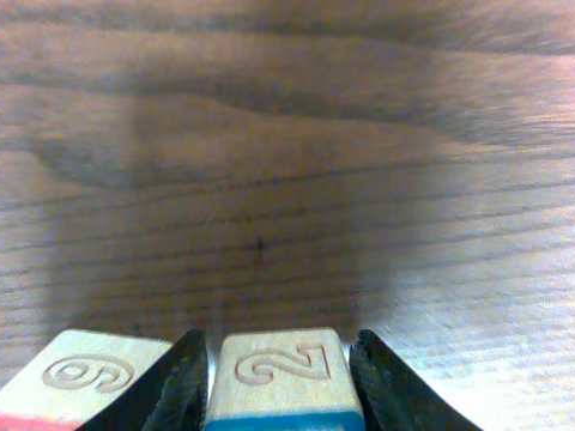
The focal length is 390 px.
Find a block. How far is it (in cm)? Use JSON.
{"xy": [282, 389], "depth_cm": 7.3}
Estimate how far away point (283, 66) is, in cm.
8.7
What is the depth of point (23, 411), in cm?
7.1
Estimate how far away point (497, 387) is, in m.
0.104
